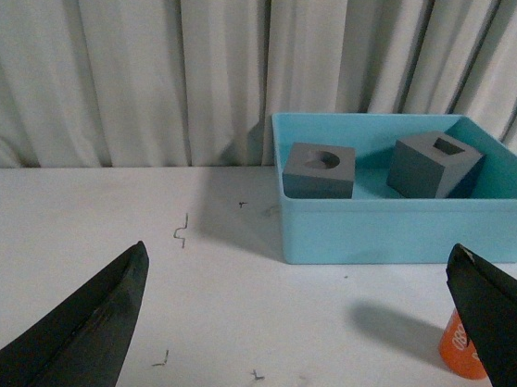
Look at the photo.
<question>What planar move lines the claw up with the orange cylinder, no forward motion in inches?</question>
<answer>6.6 to the right, then 9.0 down</answer>
<question>How far is it, along the gripper's heading, from the fingertips to the blue box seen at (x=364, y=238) in inches? Digits only.</question>
<answer>9.6</answer>
<question>So is the blue box left of the fingers, or right of them?</question>
<answer>right</answer>
<question>Is the orange cylinder beyond where the jaws end up after a 2.6 inches advance along their pointing direction?</question>
<answer>yes</answer>
